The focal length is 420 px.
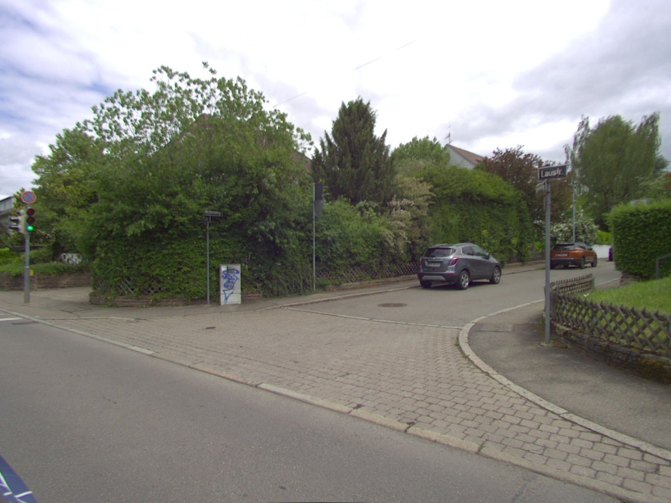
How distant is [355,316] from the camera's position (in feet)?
34.5

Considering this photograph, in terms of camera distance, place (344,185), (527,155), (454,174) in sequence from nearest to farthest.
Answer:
(344,185)
(454,174)
(527,155)

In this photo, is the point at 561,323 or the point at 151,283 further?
the point at 151,283

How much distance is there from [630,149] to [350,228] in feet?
127

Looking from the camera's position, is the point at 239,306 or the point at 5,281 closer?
the point at 239,306

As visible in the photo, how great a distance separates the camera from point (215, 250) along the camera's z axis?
12357mm

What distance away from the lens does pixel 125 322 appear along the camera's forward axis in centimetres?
1030

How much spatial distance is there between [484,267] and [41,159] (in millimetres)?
23909

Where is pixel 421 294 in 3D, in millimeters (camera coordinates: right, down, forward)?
(2953, 1423, 14474)

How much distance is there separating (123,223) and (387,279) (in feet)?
33.7

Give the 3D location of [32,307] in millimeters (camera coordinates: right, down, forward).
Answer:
(-10084, 1823, 13601)

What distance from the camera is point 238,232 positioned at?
12.6 metres

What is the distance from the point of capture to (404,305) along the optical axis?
1200 cm

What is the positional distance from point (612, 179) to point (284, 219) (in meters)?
43.0

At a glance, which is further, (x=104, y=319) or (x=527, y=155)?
(x=527, y=155)

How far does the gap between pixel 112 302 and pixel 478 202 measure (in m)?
18.5

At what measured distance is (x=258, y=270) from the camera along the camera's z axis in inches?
507

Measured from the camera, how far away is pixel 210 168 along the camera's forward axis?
14207 millimetres

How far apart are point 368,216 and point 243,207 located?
20.8 feet

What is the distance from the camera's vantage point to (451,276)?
15.0 metres

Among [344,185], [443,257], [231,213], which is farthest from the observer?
[344,185]

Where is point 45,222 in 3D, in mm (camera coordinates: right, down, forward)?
(-15471, -1511, 21731)

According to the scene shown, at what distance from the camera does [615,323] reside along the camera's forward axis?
5460mm
